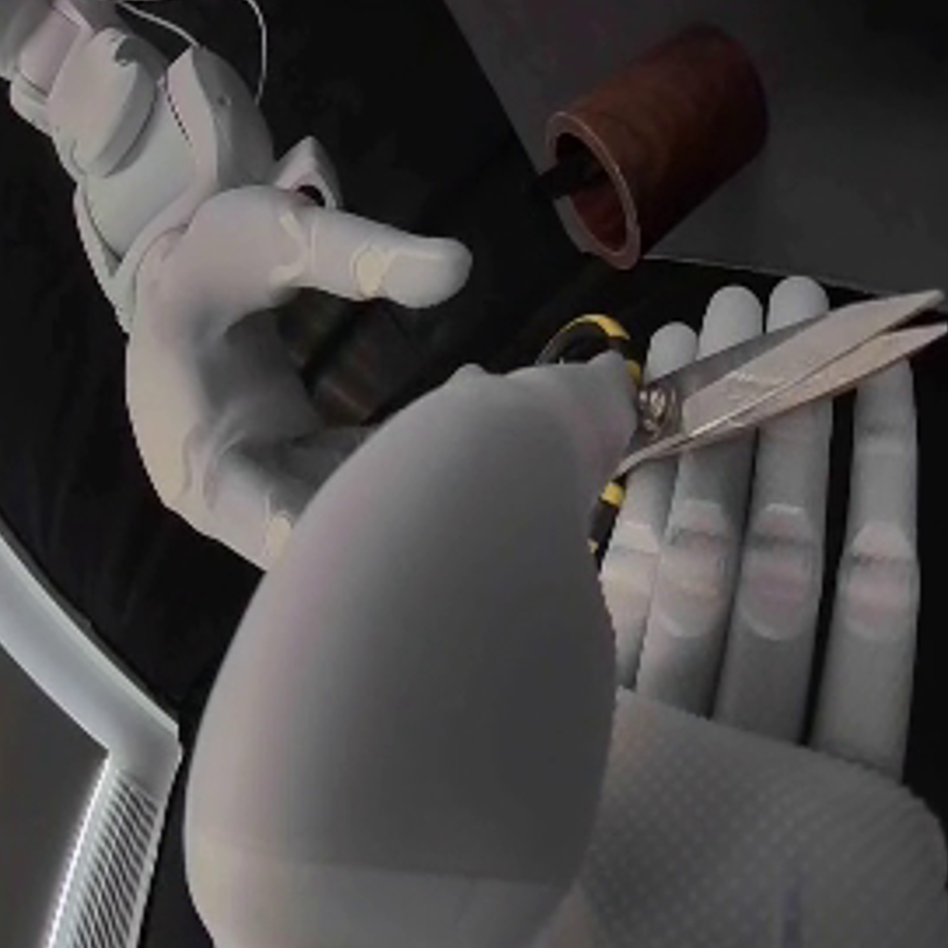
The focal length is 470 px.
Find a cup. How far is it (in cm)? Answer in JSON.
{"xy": [648, 141], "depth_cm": 20.2}
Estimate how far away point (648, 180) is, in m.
0.205
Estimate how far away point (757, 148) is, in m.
0.228
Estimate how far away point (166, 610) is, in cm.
99.2
